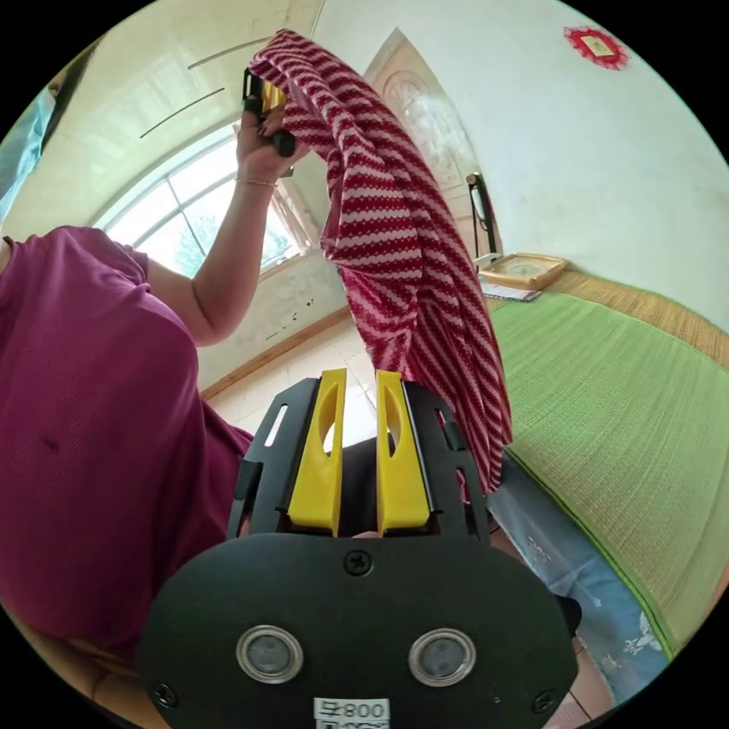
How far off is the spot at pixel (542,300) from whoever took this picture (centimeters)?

92.4

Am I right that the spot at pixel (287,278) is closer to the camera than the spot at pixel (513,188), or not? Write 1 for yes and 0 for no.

0

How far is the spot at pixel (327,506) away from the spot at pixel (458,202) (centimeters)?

264.4

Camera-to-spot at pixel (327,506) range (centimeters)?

6.0

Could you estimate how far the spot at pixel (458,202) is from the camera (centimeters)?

194.4

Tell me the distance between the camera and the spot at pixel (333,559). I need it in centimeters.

4.2

